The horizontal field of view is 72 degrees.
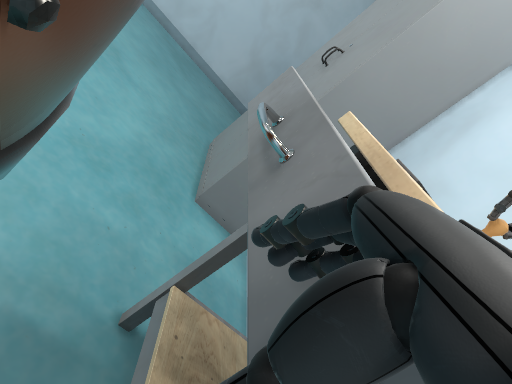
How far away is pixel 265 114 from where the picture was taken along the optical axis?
41.4 cm

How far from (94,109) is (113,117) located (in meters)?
0.113

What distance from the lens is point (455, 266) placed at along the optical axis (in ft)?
0.226

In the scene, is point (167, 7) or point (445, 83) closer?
point (445, 83)

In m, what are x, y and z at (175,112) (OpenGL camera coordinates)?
(-0.582, 0.575, -2.554)

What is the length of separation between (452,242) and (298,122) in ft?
1.253

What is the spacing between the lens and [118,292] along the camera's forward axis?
3.755 ft

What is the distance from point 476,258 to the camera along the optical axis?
0.227ft

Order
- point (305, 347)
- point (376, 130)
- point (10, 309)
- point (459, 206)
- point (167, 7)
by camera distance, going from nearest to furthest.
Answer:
point (305, 347)
point (10, 309)
point (459, 206)
point (376, 130)
point (167, 7)

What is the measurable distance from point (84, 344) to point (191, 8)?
3.678 m

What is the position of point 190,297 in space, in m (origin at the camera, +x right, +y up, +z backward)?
(-0.194, -0.312, -1.044)

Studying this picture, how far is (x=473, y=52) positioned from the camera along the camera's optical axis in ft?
5.275

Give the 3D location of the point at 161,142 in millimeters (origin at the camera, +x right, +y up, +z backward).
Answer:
(-554, 290, -2070)

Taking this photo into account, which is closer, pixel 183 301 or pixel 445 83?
pixel 183 301

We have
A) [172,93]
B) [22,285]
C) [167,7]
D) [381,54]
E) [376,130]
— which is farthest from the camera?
[167,7]

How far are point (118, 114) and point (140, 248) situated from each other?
33.43 inches

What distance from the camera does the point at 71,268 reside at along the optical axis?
1.058 metres

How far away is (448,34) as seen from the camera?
1570 millimetres

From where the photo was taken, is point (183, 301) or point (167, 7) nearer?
point (183, 301)

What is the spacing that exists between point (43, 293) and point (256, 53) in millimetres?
3598

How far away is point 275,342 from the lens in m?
0.086

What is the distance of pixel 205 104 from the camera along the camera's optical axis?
3.316 metres

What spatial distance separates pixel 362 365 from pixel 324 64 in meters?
2.172
